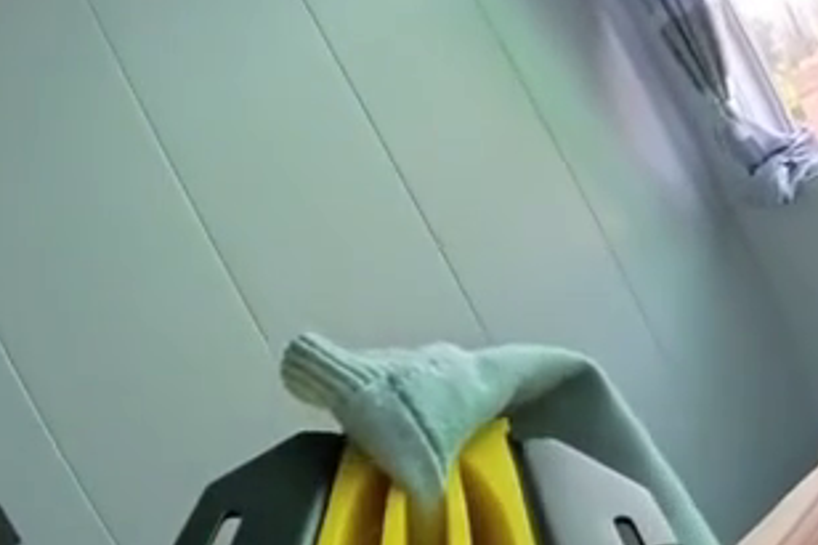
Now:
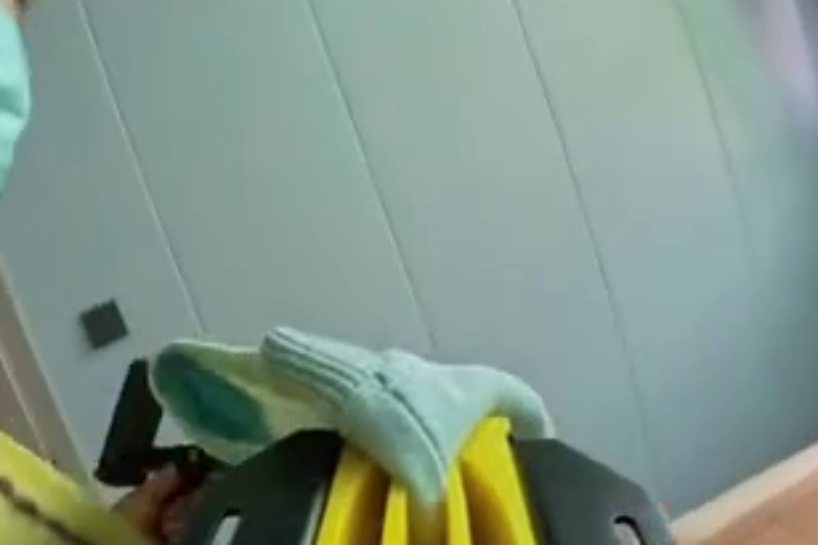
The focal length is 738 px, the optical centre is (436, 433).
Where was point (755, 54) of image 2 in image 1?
[615, 143]
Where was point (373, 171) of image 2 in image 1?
[258, 323]
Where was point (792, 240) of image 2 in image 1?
[689, 317]
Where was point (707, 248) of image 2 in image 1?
[609, 342]
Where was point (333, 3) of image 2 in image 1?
[191, 156]
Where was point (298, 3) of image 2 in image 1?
[155, 160]
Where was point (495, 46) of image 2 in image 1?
[361, 177]
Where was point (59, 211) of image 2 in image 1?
out of view
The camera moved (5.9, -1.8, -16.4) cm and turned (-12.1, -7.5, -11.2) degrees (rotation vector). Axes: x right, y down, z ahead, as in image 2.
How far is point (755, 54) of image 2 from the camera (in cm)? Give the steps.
Same point in image 1: (615, 143)
Lens distortion: too large to triangulate
Depth ≈ 236.0 cm
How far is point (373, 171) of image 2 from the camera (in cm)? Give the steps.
Same point in image 1: (258, 323)
Lens distortion: too large to triangulate
Depth ≈ 209.8 cm
